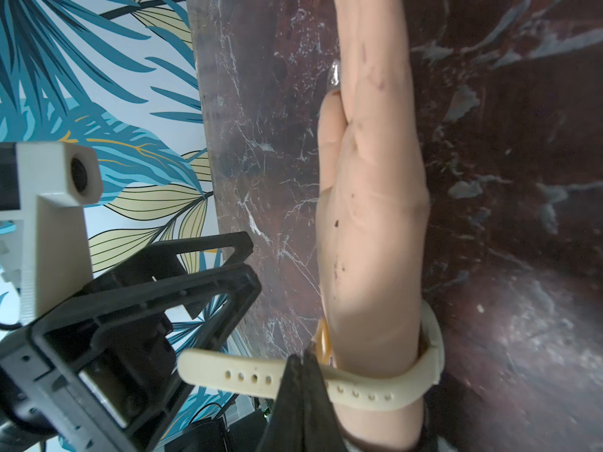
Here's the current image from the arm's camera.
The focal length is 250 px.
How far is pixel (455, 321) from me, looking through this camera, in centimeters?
12.1 centimeters.
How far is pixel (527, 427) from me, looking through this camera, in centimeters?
10.3 centimeters.
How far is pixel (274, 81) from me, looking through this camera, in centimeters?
22.5 centimeters.
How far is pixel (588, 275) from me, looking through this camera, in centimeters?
8.0 centimeters.
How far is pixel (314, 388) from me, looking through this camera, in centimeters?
7.6 centimeters.
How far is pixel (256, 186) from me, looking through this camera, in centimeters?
30.9 centimeters.
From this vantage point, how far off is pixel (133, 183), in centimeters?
51.2 centimeters.
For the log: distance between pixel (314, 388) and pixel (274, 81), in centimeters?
22.4 centimeters.
